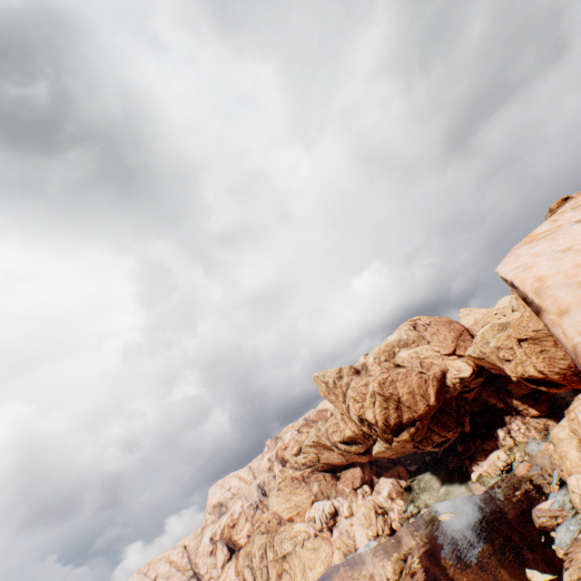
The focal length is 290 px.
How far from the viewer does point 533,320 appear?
5178 cm

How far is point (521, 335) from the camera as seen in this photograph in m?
52.2

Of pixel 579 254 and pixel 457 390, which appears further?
pixel 457 390

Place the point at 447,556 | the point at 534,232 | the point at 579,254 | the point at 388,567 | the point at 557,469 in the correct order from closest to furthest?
the point at 579,254
the point at 534,232
the point at 557,469
the point at 447,556
the point at 388,567

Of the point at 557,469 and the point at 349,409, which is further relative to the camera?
the point at 349,409

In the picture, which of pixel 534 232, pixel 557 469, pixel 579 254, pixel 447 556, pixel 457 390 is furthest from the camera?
pixel 457 390

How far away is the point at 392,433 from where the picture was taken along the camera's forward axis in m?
71.4

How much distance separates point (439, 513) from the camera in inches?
2820

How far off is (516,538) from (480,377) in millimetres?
36768

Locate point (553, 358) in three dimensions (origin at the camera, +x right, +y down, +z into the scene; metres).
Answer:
(44.10, 11.35, 48.75)

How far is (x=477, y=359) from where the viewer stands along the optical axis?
72.2 metres

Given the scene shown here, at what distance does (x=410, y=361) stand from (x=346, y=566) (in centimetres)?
5685

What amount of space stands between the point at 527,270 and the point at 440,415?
81833 mm

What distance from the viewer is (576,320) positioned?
19.6ft

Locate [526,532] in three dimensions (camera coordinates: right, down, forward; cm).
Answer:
(3798, 3886, 4666)

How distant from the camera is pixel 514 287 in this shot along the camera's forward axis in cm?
806

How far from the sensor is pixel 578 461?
42625 mm

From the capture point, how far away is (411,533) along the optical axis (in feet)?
234

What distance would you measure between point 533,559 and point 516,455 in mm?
37715

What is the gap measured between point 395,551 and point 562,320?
88.4 meters

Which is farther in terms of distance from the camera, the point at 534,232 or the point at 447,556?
the point at 447,556

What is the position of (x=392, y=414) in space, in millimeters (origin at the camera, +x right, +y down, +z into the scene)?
(24478, 29699, 69625)

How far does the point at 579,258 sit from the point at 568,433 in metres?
60.7
